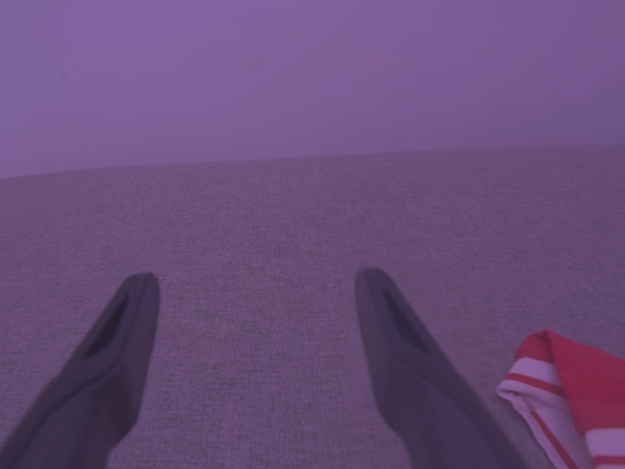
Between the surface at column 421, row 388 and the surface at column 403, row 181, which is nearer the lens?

the surface at column 421, row 388

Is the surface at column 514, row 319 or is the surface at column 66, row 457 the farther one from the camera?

the surface at column 514, row 319

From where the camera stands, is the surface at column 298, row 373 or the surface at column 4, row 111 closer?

the surface at column 298, row 373

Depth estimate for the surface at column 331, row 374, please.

23.3 centimetres

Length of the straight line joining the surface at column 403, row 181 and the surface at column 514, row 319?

17.4 centimetres

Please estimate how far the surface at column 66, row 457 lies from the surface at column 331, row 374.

17.7 centimetres

